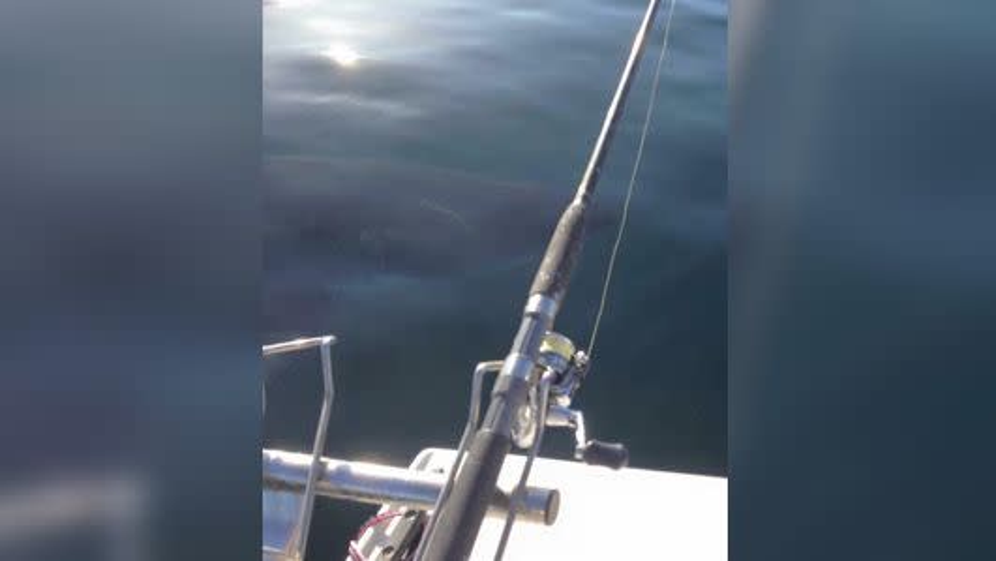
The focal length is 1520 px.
Is the stainless steel rod holder near [391, 485]'s width under 0.07 m? (yes/no)
Answer: Yes
how far apart the black foam grip near [561, 254] and the stainless steel rod holder near [391, 485]
Answer in a sentence.
Answer: From the black foam grip near [561, 254] to the stainless steel rod holder near [391, 485] it is 0.3 m.
